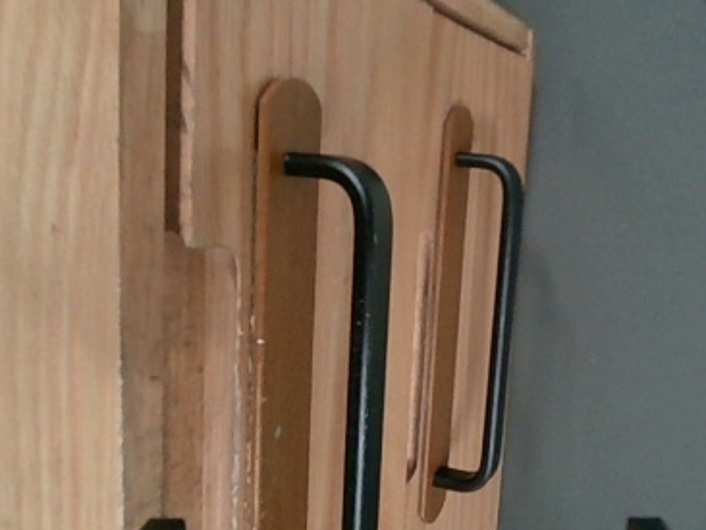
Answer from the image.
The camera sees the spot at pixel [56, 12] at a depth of 7.1in.
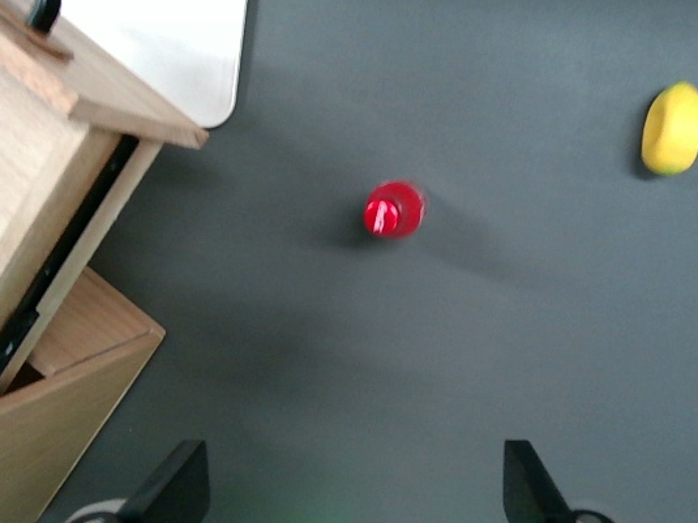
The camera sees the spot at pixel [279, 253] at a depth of 23.7in.
